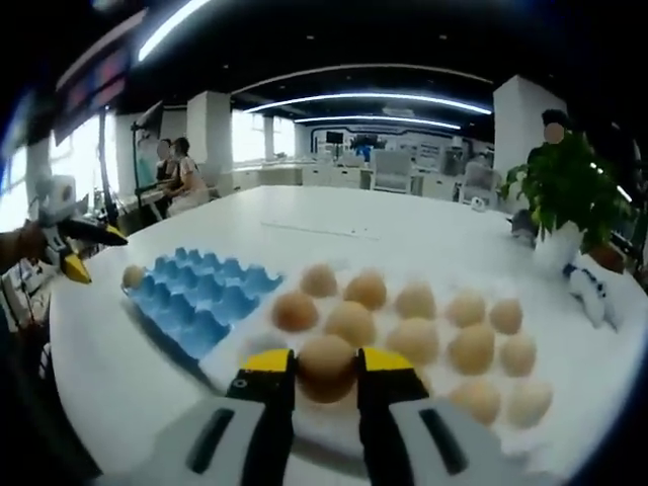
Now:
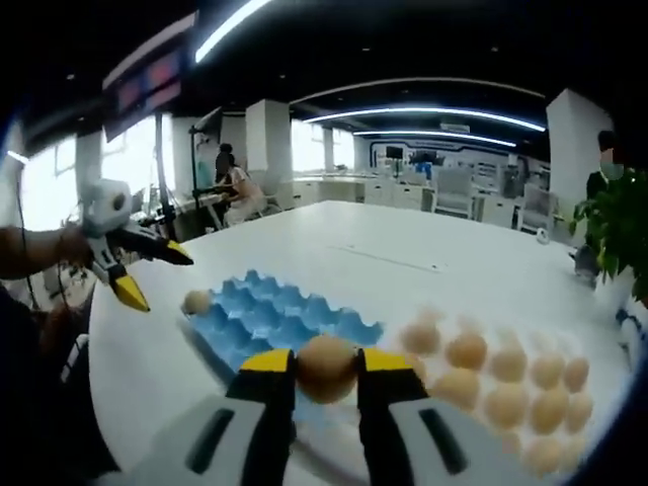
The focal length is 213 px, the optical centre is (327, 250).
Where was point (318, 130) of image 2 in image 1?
[259, 119]
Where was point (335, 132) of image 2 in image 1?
[276, 120]
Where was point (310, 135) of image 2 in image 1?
[250, 124]
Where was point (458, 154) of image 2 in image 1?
[400, 137]
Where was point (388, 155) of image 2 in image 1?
[328, 140]
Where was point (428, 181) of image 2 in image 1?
[367, 163]
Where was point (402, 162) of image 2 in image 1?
[343, 147]
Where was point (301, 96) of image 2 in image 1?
[243, 86]
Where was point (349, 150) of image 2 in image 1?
[290, 138]
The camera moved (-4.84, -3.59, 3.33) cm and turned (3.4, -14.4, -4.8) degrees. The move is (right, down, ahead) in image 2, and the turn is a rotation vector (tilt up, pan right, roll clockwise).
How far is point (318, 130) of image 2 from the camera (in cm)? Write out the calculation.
Same point in image 1: (259, 119)
Lens distortion: too large to triangulate
Depth by eye ≈ 556.7 cm
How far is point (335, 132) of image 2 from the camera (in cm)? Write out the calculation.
Same point in image 1: (276, 120)
Lens distortion: too large to triangulate
Depth by eye ≈ 572.9 cm
